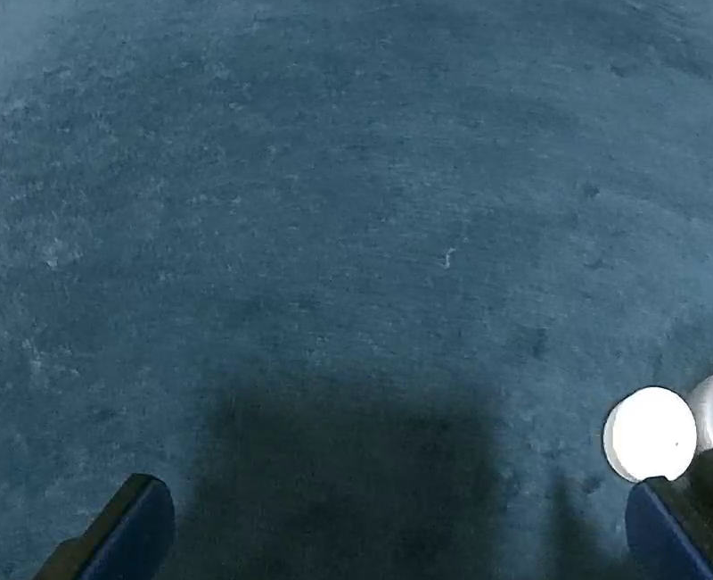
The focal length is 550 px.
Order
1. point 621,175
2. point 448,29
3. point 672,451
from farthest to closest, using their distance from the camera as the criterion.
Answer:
point 448,29 > point 621,175 > point 672,451

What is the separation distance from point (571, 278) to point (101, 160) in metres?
0.190

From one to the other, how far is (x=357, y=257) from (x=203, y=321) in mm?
56

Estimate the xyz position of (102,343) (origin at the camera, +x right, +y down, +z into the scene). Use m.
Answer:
(-0.090, 0.017, 0.176)

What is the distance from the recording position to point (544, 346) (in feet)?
0.552

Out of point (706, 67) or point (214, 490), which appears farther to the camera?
point (706, 67)

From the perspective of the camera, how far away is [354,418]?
0.165 metres

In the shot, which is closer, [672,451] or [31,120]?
[672,451]

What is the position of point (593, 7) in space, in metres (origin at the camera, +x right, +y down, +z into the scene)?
(0.119, -0.149, 0.237)

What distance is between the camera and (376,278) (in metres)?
0.181

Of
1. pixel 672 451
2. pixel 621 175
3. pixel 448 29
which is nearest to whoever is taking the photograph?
pixel 672 451

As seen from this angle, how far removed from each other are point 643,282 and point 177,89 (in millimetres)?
204

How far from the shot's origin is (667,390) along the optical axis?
0.161 m

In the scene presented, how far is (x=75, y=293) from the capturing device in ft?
0.602

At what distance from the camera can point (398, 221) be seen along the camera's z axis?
188 mm

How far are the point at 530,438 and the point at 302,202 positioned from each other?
0.112 m

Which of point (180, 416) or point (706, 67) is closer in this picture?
point (180, 416)

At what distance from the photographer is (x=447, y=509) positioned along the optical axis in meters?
0.154

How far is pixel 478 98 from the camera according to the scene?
0.680 feet

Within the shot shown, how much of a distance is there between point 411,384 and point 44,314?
0.137m

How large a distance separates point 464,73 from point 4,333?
0.694 feet

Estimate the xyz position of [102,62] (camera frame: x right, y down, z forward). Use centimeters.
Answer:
(-12.7, -11.2, 23.1)

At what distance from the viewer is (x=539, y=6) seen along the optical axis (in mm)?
234
